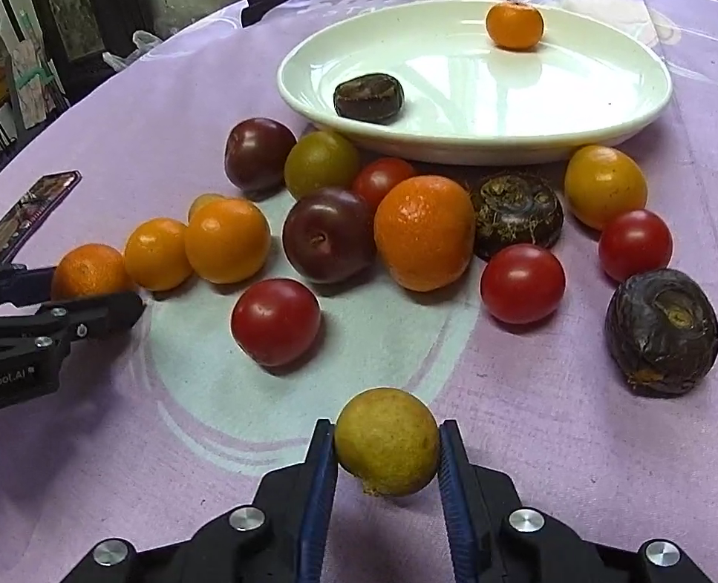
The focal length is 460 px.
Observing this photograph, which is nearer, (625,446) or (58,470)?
(625,446)

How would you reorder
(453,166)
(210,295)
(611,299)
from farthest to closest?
1. (453,166)
2. (210,295)
3. (611,299)

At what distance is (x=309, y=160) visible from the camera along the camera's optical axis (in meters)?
0.207

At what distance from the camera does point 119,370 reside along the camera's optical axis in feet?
0.605

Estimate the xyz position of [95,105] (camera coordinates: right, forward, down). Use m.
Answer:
(-0.314, 0.446, -0.223)

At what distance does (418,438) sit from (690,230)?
165 millimetres

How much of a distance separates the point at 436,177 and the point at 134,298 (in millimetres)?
146

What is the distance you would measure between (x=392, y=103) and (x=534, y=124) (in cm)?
8.3

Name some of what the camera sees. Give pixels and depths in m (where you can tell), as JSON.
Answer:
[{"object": "white dish", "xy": [646, 110]}, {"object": "small orange", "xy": [514, 25], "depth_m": 0.292}, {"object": "small yellow-green fruit", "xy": [387, 442], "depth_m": 0.105}, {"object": "dark wrinkled fruit", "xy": [369, 98], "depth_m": 0.240}]

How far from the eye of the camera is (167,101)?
1.279ft

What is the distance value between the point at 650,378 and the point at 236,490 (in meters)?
0.139

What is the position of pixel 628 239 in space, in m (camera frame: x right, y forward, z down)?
(0.099, 0.147, -0.021)

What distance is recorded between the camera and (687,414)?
11.9 cm

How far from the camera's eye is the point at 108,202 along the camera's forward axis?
29.0 cm

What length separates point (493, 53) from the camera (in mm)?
312

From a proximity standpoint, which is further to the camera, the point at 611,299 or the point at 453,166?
the point at 453,166

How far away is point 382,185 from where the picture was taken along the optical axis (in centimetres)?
19.4

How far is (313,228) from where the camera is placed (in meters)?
0.172
